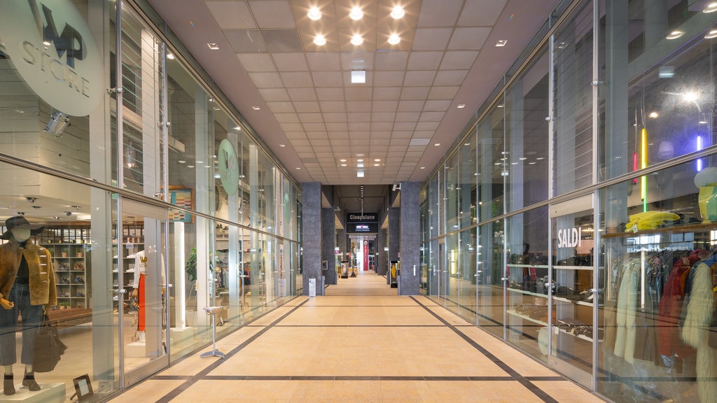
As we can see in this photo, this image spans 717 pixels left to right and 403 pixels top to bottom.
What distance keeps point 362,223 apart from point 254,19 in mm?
31126

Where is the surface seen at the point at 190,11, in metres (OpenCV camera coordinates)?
(-1.91, -2.16, 5.23)

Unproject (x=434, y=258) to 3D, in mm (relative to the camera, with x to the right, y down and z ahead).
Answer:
(2445, 1836, 14805)

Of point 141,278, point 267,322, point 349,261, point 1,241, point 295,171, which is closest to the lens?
point 1,241

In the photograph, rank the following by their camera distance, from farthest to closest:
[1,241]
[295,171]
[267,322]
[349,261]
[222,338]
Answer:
1. [349,261]
2. [295,171]
3. [267,322]
4. [222,338]
5. [1,241]

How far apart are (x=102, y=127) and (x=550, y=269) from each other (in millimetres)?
5151

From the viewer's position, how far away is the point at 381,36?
19.1 ft

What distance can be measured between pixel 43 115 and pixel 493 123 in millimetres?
6553

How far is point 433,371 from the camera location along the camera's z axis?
5.39m

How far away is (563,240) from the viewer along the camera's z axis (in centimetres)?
528

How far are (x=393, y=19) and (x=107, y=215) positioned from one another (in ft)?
12.3

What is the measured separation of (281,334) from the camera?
8.15 metres

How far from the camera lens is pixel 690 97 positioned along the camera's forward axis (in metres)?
3.21

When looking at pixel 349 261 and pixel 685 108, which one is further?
pixel 349 261

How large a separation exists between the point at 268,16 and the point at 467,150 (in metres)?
5.91

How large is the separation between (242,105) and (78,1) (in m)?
4.48

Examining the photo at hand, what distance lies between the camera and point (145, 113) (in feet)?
17.3

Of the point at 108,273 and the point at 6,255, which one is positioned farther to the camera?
the point at 108,273

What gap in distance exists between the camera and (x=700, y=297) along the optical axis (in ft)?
10.1

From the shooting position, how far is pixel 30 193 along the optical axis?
11.1 ft

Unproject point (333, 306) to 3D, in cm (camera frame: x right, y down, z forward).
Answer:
(-70, 295, 1287)

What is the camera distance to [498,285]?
7.66 meters

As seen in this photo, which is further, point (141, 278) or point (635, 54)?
point (141, 278)
